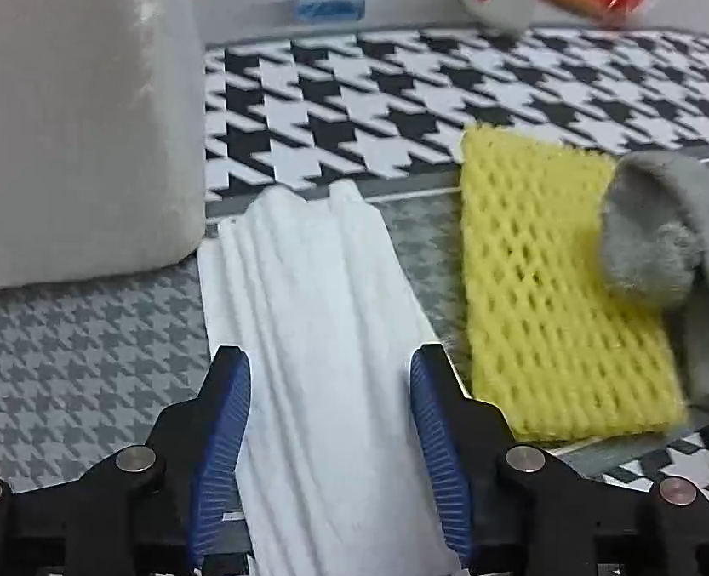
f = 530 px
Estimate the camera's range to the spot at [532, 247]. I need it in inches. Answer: 6.1 inches
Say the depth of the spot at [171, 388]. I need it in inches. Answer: 5.7 inches
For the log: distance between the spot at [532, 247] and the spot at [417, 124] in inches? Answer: 3.5 inches
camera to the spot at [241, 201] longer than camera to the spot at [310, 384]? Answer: yep
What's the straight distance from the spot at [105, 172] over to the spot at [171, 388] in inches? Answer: 2.5 inches
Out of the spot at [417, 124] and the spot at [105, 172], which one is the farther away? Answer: the spot at [417, 124]
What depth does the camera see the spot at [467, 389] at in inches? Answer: 5.8 inches
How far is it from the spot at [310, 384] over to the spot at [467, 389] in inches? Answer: 1.8 inches
